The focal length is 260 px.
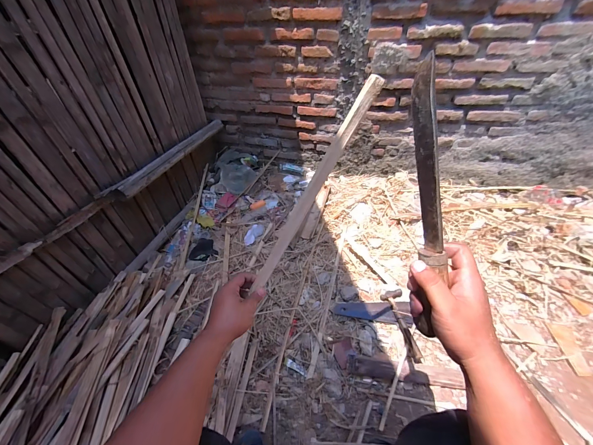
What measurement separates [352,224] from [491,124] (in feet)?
2.641

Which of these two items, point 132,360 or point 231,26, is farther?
point 231,26

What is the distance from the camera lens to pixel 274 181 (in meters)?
1.475

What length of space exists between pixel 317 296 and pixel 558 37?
136.4 cm

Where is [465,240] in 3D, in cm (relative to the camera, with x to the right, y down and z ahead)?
(69.4, 7.4, 107.3)

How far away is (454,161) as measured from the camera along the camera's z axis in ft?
4.473

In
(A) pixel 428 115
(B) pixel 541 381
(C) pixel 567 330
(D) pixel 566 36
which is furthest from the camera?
(D) pixel 566 36

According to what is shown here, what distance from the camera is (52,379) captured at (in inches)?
26.67

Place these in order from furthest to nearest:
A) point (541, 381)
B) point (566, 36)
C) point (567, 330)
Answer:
point (566, 36) > point (567, 330) > point (541, 381)

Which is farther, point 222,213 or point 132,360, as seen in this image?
point 222,213

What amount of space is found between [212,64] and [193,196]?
2.249 ft

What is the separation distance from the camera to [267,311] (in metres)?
0.921

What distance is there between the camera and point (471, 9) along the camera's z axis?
1.014 m

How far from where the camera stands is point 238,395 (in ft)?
2.426

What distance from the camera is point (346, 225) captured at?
1194 mm

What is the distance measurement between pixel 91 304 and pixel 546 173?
203.3 cm

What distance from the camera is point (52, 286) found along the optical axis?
2.561 feet

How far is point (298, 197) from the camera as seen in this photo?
135.1cm

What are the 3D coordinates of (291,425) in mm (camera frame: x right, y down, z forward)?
(-14, 537, 691)

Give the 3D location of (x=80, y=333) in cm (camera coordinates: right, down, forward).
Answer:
(-63.9, 32.8, 77.2)

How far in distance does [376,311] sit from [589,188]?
135.4 centimetres

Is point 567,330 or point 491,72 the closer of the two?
point 567,330

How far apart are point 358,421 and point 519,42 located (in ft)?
4.823
